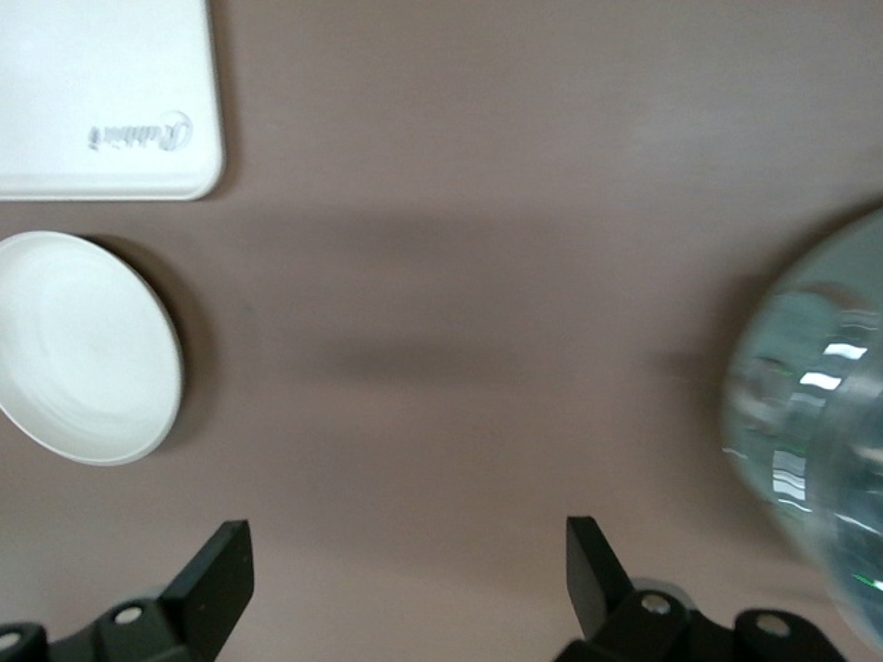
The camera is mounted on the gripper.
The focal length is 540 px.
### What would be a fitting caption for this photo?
A gripper waits over a tabletop with a few household items around the edges.

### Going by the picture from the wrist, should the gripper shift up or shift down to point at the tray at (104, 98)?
Up.

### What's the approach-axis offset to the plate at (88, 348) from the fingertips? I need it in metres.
0.298 metres.

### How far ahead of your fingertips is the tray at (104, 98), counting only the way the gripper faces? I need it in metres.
0.249 metres.

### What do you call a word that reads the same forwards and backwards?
A word that reads the same in both directions is called a palindrome.

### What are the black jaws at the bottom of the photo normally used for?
They are normally used for gripping and picking up objects.

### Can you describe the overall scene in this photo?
The camera looks onto a plain brownish-grey surface with a white rectangular item at the upper left, a round white dish below it and a shiny, see-through rounded object at the right. Two black gripper fingers reach in from the bottom edge.

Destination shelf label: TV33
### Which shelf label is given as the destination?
The destination shelf label is TV33.

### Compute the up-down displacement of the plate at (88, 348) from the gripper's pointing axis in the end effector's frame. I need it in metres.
0.013 metres up.

